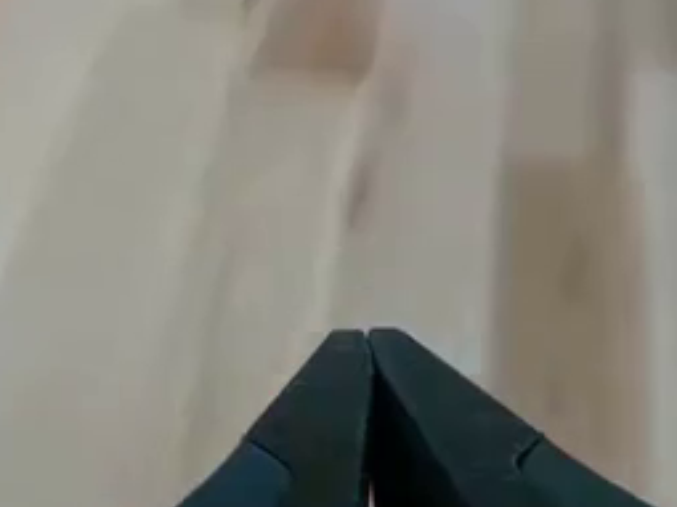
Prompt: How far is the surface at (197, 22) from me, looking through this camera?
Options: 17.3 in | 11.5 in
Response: 11.5 in

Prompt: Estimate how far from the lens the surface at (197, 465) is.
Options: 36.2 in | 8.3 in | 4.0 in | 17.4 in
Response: 8.3 in

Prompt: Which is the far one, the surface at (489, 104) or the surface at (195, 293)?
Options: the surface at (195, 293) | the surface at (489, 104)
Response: the surface at (489, 104)

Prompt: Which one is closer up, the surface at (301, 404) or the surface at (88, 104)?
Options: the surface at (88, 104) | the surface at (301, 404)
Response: the surface at (301, 404)

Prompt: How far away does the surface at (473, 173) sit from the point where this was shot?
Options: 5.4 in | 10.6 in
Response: 10.6 in

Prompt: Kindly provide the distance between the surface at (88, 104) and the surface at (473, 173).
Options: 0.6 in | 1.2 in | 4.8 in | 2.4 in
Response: 4.8 in

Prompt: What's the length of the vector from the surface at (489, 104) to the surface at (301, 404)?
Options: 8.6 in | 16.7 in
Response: 8.6 in

